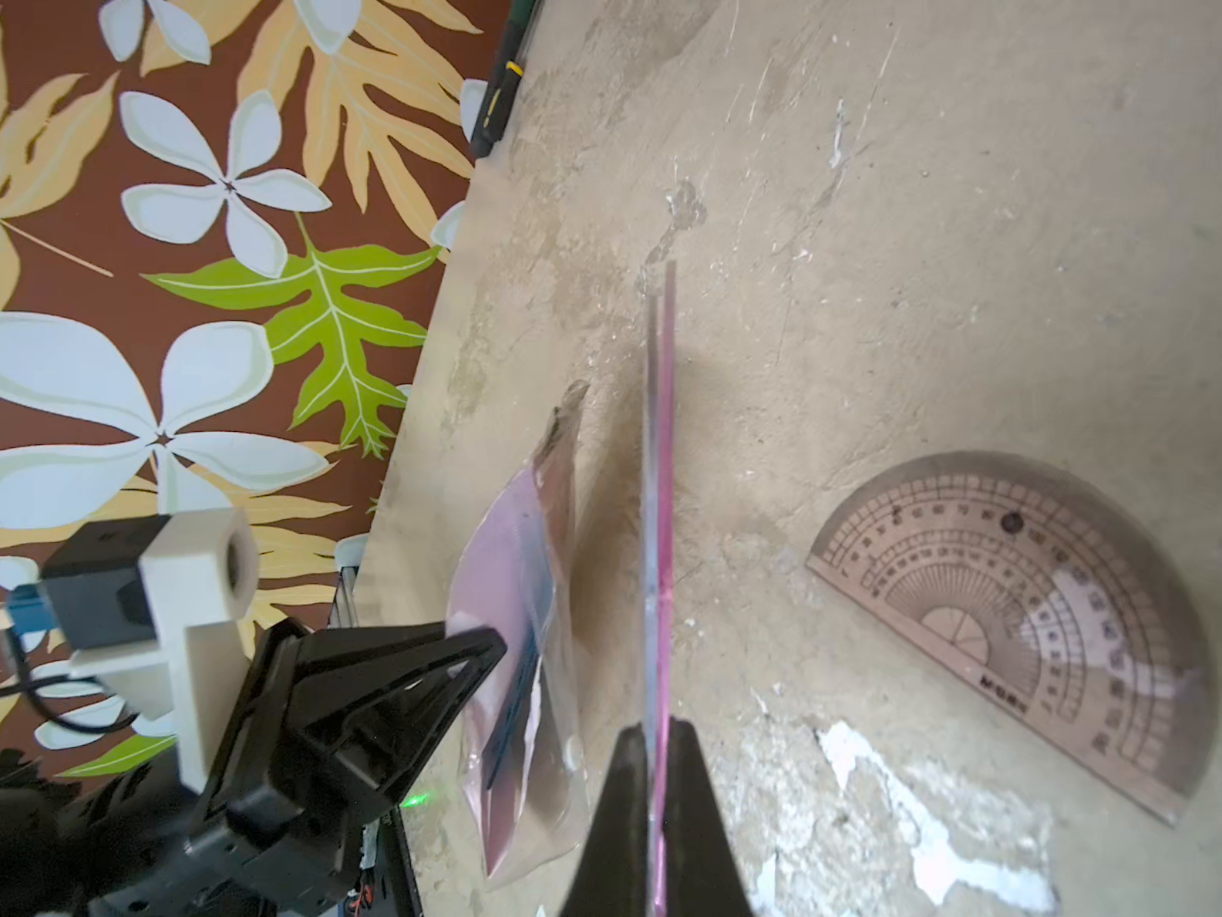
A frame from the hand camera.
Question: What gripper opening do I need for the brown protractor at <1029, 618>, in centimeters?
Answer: 5.4 cm

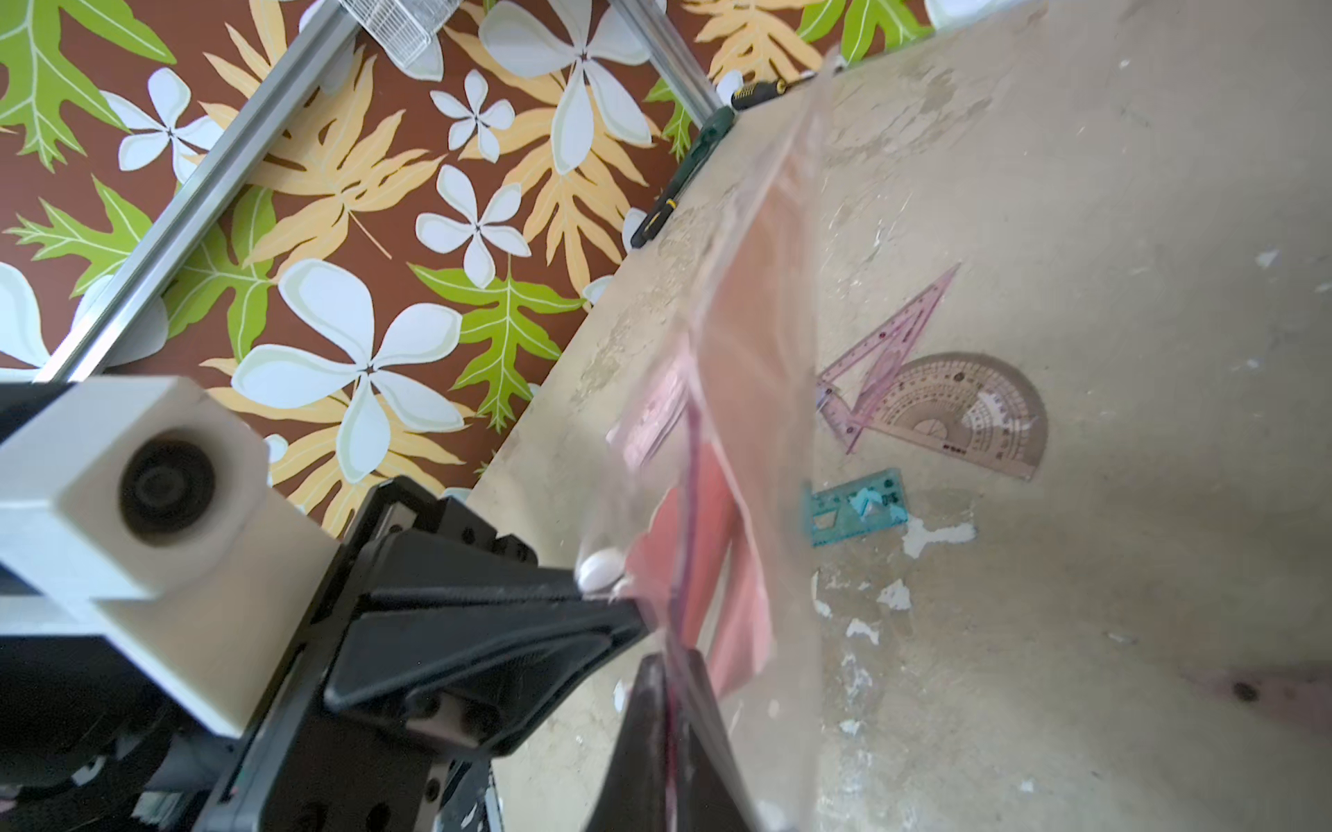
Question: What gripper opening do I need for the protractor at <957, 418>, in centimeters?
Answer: 5.7 cm

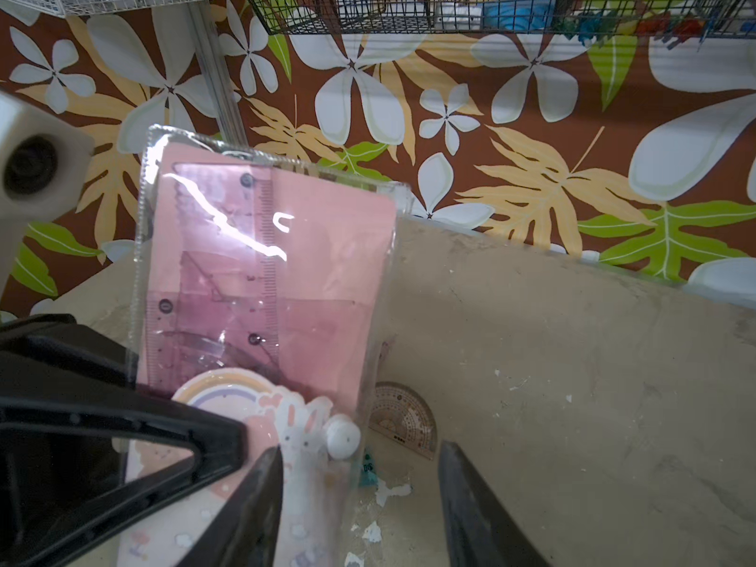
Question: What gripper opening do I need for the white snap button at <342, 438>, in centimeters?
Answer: 1.2 cm

